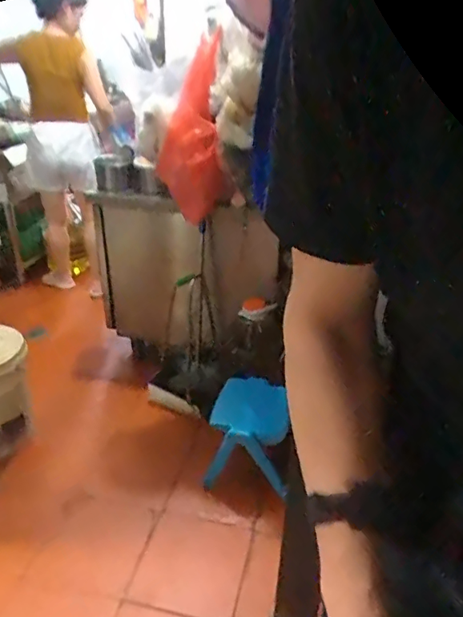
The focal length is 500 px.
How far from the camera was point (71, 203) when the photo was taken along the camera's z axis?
2.43 meters

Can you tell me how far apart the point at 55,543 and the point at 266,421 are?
691 millimetres

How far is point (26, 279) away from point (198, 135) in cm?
150.7

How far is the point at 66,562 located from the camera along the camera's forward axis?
4.591 ft

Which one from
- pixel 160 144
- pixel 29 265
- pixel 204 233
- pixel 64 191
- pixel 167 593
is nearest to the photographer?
pixel 167 593

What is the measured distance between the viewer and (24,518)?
1418 millimetres

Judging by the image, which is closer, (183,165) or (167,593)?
(167,593)

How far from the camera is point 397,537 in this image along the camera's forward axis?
1.431 ft

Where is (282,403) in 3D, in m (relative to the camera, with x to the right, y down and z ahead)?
(0.157, 0.293, 1.547)

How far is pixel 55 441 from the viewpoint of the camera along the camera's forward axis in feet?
5.24

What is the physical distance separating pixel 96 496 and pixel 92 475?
0.08 meters

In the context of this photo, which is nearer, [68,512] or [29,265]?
[68,512]

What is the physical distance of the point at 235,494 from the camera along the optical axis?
1.48 meters

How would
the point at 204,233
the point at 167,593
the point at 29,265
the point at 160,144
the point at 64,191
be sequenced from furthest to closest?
the point at 29,265, the point at 64,191, the point at 204,233, the point at 160,144, the point at 167,593

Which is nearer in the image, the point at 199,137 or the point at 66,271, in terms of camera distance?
the point at 199,137

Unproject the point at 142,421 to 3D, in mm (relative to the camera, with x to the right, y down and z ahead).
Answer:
(-319, 408, 1804)

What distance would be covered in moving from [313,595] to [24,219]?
6.955 ft

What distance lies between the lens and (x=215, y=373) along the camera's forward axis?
1856 mm

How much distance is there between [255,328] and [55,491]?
0.81m

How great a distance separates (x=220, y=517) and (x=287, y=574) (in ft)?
1.14

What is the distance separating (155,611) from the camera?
123.7 centimetres

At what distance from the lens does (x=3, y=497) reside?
142.1cm

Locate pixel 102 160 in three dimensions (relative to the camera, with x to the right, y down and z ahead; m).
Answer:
(-0.444, -0.510, 1.731)
